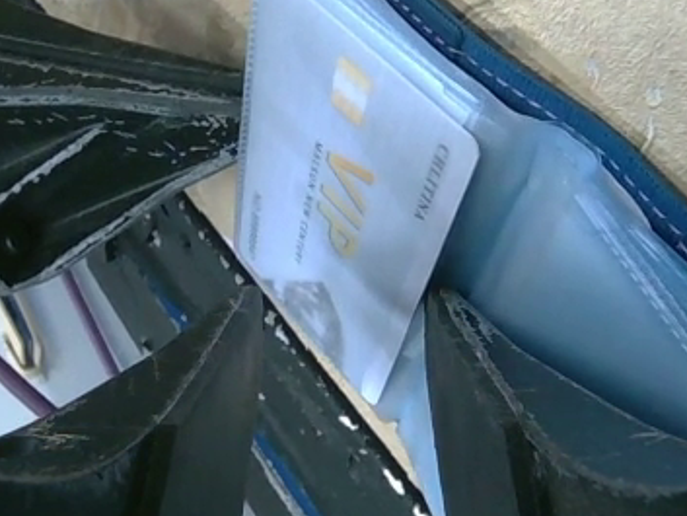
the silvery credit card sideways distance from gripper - Right: 4 mm
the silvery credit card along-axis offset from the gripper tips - 13 mm
